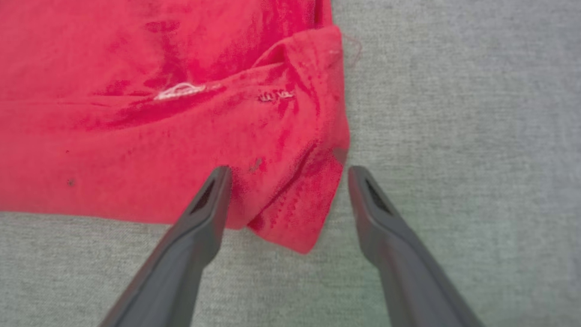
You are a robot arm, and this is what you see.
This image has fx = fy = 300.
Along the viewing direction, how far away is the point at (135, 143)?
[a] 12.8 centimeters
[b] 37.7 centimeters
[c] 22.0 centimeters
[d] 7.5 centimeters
a
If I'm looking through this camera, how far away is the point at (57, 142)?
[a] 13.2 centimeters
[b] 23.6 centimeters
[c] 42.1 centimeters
a
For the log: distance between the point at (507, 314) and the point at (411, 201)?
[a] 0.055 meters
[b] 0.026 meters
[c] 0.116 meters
a
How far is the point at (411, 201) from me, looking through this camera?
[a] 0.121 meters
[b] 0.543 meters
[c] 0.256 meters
a
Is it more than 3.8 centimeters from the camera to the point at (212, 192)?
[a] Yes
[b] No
a
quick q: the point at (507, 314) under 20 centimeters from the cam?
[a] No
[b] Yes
b
